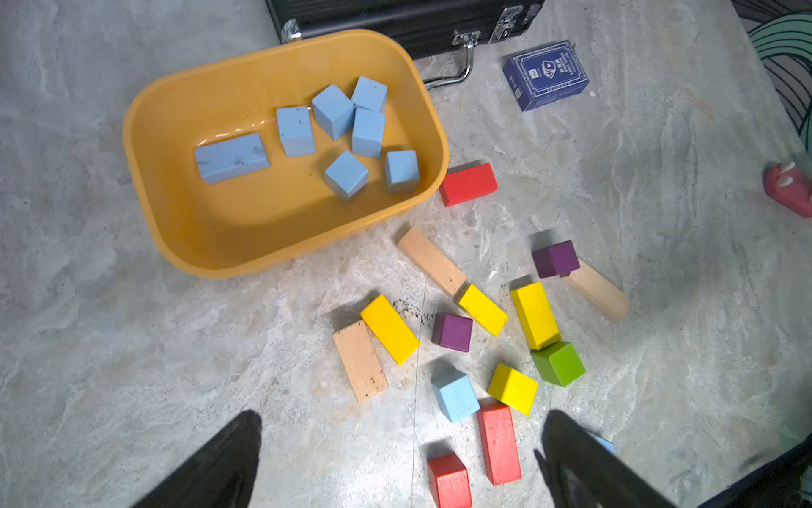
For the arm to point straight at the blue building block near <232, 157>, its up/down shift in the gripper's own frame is 1.8 in up.
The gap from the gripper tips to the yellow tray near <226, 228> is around 10.2 in.
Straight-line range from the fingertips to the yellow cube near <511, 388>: 8.2 in.
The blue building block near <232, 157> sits 10.8 in from the camera.
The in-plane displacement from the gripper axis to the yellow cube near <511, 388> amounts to 4.1 in right and 5.2 in down.
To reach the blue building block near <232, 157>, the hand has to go left.
